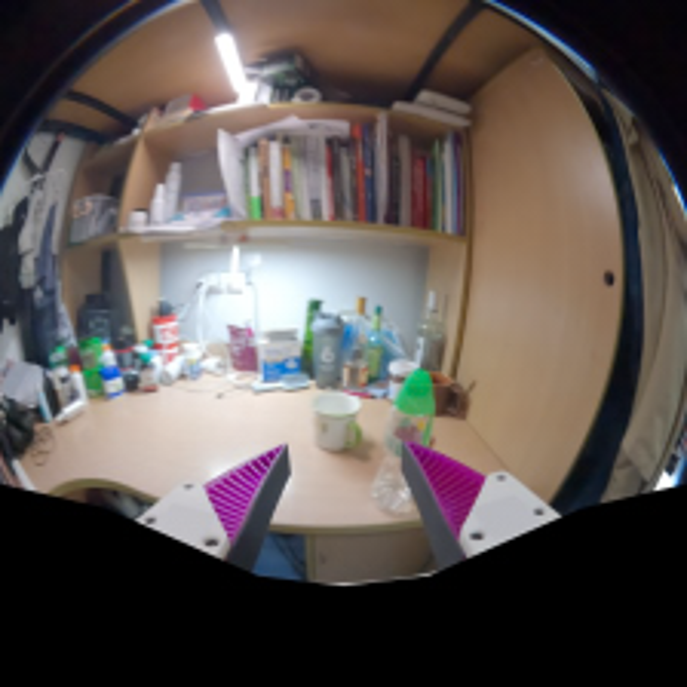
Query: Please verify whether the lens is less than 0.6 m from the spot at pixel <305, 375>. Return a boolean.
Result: false
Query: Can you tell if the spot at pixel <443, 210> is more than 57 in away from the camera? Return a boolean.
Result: false
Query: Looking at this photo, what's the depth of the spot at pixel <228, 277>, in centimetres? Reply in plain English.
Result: The spot at pixel <228, 277> lies at roughly 92.7 cm from the camera.
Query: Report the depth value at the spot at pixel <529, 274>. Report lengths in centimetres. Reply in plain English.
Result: Looking through the camera, the spot at pixel <529, 274> is about 42.3 cm away.
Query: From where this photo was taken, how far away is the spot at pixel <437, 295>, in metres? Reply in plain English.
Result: The camera sees the spot at pixel <437, 295> at a depth of 0.800 m.
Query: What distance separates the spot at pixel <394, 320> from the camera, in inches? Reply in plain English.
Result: The depth of the spot at pixel <394, 320> is 41.3 in.
